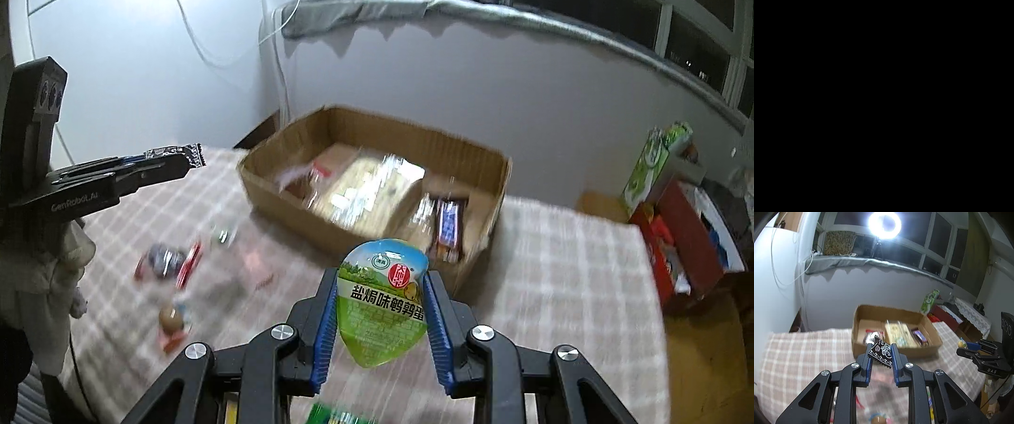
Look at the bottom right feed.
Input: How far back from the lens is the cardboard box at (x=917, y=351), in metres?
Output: 0.241
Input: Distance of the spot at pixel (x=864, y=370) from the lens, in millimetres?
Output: 76
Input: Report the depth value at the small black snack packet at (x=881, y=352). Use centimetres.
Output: 10.6
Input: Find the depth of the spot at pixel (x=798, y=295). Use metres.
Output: 0.474
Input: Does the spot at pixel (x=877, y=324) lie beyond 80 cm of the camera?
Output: no
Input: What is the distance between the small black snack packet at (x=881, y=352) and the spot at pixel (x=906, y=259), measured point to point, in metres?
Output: 1.674
